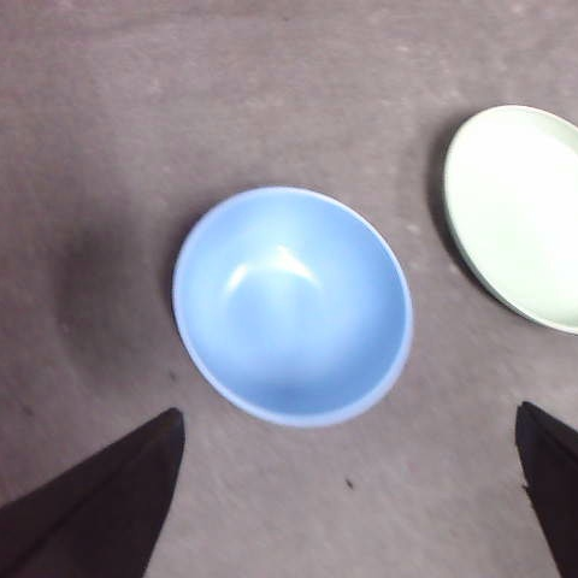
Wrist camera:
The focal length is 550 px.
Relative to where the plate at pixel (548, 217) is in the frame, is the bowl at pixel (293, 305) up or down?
down
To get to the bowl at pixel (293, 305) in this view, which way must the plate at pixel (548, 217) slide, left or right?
left
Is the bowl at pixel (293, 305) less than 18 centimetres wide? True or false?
True
